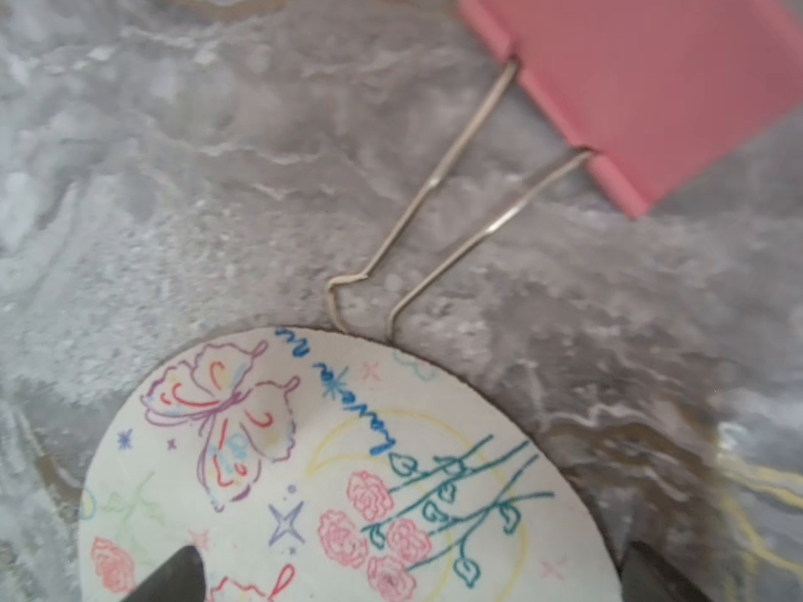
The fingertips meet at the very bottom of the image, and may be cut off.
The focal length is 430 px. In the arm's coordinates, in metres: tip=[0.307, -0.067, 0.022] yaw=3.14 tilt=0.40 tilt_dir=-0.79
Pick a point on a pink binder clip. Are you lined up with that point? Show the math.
Pink binder clip: pixel (649, 70)
Where the gripper would land: (436, 536)
Gap right in the picture ≈ 0.038 m
Gap up in the picture ≈ 0.093 m
Picture right, in the arm's axes = (cos(yaw), sin(yaw)) = (cos(3.14), sin(3.14)) = (-1.000, 0.002)
Picture up, in the arm's axes = (-sin(yaw), cos(yaw)) = (-0.002, -1.000)
Move = gap right × picture right + gap up × picture up = 0.038 × (-1.000, 0.002) + 0.093 × (-0.002, -1.000) = (-0.038, -0.093) m
Goal = tip + move = (0.307, -0.067) + (-0.038, -0.093) = (0.269, -0.160) m
Distance to move = √((-0.038)² + (-0.093)²) = 0.100 m
Lined up (within 0.02 m)? 0.100 ≥ 0.02, so no
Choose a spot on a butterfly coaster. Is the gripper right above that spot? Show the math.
Butterfly coaster: pixel (358, 513)
Where the gripper would land: (436, 536)
Gap right in the picture ≈ -0.021 m
Gap up in the picture ≈ 0.001 m
Picture right, in the arm's axes = (cos(yaw), sin(yaw)) = (cos(3.14), sin(3.14)) = (-1.000, 0.002)
Picture up, in the arm's axes = (-sin(yaw), cos(yaw)) = (-0.002, -1.000)
Move = gap right × picture right + gap up × picture up = -0.021 × (-1.000, 0.002) + 0.001 × (-0.002, -1.000) = (0.021, -0.001) m
Goal = tip + move = (0.307, -0.067) + (0.021, -0.001) = (0.328, -0.068) m
Distance to move = √(0.021² + (-0.001)²) = 0.021 m
Lined up (within 0.02 m)? 0.021 ≥ 0.02, so no
